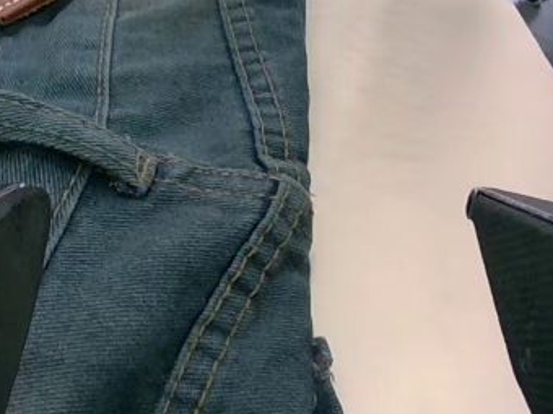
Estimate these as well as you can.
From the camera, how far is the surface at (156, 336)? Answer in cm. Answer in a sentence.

From where the picture was taken, the surface at (156, 336) is about 15.3cm away.

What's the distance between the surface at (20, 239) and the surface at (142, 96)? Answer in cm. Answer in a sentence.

Measured point to point, the surface at (20, 239) and the surface at (142, 96) are 12.7cm apart.

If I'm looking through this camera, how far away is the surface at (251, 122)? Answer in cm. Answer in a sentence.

Seen from the camera, the surface at (251, 122) lies at a depth of 21.3cm.

